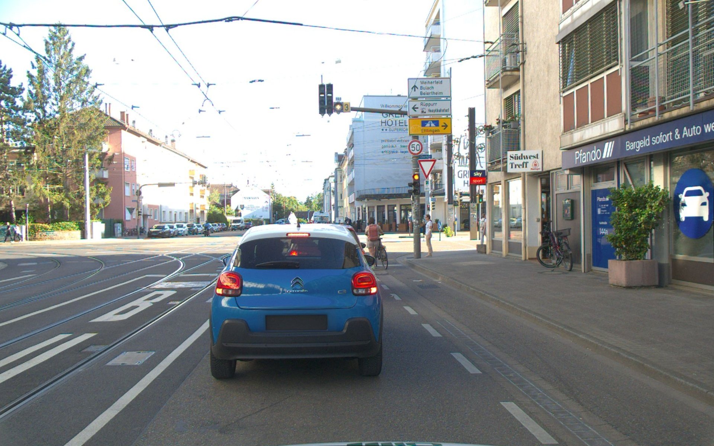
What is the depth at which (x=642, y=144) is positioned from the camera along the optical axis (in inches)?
451

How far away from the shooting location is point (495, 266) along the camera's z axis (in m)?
17.1

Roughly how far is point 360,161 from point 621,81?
62.6m

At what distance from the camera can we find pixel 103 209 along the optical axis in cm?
6842

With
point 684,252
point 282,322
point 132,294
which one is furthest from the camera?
point 132,294

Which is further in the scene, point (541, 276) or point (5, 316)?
point (541, 276)

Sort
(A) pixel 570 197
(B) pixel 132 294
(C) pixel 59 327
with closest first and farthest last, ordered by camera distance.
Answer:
(C) pixel 59 327 → (B) pixel 132 294 → (A) pixel 570 197

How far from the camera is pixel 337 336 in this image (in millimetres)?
5470

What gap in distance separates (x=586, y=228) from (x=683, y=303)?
5671 millimetres

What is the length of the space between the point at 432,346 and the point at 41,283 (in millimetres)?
12163

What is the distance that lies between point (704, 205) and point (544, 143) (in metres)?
7.16

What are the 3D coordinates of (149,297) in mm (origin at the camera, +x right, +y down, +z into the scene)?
(-4303, 1502, 12118)

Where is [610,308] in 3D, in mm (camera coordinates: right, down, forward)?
(3766, 1295, 9154)

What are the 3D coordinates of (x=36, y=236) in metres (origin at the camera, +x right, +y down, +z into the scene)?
(-30.81, 1.53, 56.65)

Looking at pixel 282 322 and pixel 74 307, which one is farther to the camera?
pixel 74 307

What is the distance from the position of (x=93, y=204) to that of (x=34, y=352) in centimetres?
5869

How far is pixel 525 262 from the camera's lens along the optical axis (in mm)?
17912

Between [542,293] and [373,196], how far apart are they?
192ft

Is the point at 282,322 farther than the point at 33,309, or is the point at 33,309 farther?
the point at 33,309

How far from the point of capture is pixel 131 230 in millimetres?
71122

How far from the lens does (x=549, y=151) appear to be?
56.3 feet

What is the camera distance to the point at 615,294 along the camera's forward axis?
10503mm

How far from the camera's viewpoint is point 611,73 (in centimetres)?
1239
